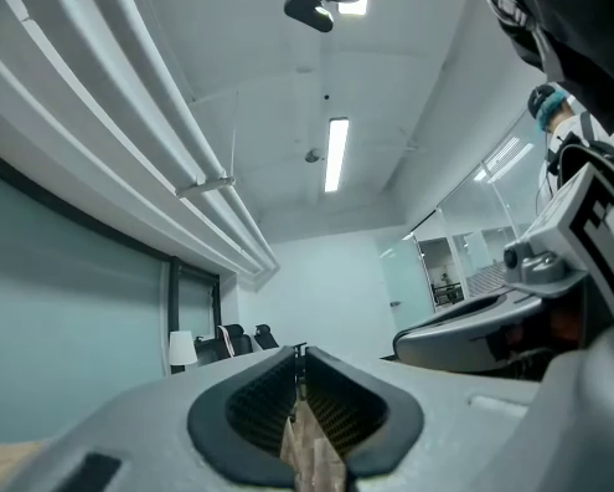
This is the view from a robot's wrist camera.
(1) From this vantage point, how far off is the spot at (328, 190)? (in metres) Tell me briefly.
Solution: Roughly 2.82 metres.
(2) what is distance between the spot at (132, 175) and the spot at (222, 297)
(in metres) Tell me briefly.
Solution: The distance is about 1.90 metres.
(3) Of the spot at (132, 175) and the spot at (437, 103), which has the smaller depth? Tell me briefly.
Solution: Going with the spot at (132, 175).
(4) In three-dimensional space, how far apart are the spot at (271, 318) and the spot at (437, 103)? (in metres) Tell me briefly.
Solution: Close to 4.37 metres.
